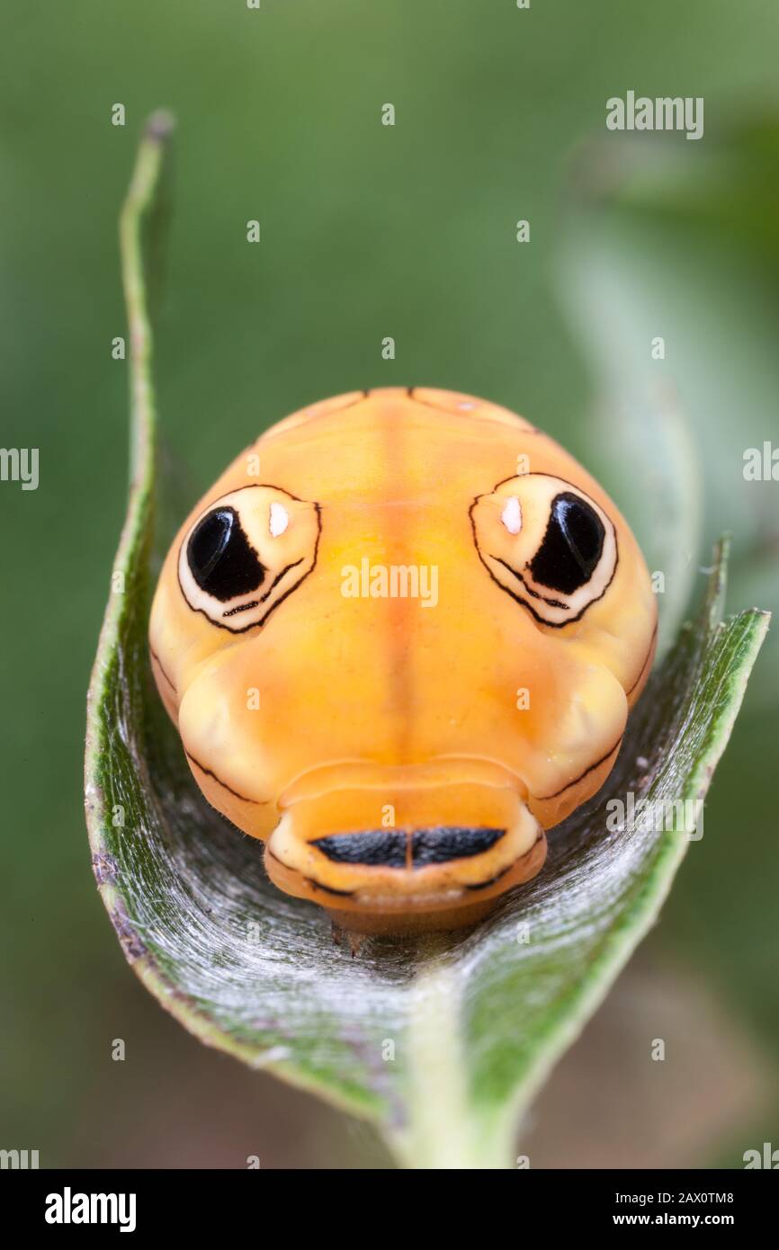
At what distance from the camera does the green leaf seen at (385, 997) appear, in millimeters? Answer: roughly 34 millimeters
